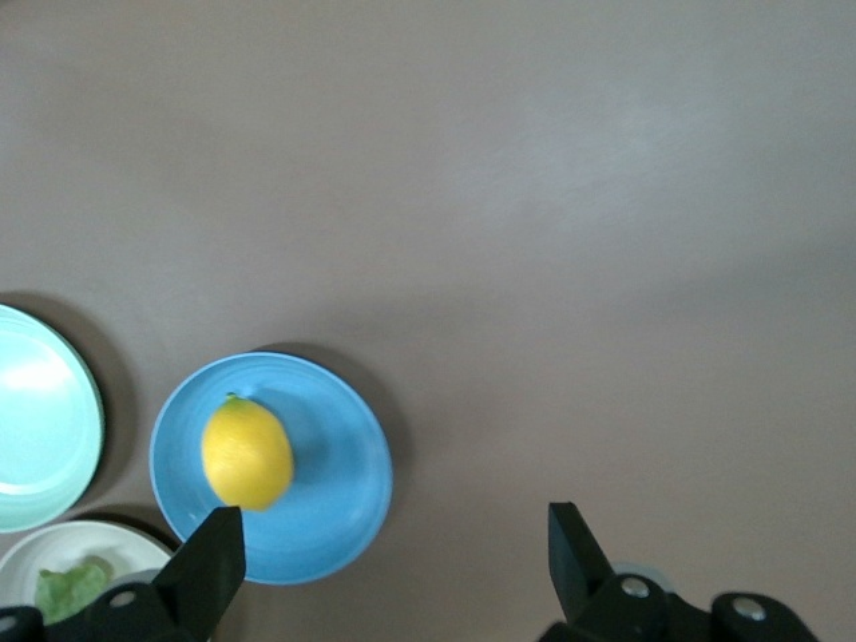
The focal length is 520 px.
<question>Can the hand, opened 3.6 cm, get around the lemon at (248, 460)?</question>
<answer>Nope</answer>
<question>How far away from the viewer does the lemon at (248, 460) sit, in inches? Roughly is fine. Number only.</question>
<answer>15</answer>
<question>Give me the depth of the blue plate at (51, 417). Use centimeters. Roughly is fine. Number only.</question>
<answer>42</answer>
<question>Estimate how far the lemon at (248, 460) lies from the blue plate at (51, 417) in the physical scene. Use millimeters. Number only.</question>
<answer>182</answer>
